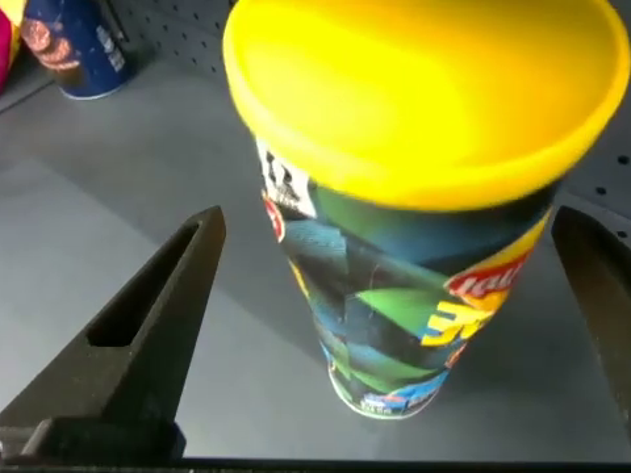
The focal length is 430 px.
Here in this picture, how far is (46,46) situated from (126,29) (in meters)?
0.095

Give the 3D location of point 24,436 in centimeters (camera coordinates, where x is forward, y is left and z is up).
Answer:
(6.7, 4.2, -2.9)

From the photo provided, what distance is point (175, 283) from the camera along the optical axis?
3.74 inches

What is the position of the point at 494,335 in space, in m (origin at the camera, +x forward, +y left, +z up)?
(0.247, -0.107, -0.059)

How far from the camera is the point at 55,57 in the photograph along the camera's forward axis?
36.0cm

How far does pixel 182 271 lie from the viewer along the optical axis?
99 millimetres

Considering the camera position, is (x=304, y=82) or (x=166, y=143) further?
(x=166, y=143)

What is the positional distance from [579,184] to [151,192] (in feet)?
0.937

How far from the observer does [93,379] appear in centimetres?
7.4

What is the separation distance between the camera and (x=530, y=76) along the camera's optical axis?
59 millimetres

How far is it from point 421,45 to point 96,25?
0.377 m

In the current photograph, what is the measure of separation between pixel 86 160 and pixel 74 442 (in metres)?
0.333

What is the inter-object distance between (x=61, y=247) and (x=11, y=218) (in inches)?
1.99

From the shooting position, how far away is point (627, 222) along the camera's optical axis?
228 millimetres

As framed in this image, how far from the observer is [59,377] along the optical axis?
75 mm

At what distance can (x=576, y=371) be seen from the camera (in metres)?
0.232

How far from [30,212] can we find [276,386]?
22.2cm

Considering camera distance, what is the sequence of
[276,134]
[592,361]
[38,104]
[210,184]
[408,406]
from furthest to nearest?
[38,104] > [210,184] > [592,361] > [408,406] > [276,134]

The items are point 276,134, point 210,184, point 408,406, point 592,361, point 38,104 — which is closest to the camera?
point 276,134

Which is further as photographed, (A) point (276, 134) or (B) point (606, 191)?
(B) point (606, 191)

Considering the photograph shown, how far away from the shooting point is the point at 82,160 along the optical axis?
0.352 meters

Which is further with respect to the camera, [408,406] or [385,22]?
[408,406]

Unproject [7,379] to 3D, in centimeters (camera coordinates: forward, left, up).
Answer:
(25.4, 16.9, -7.9)
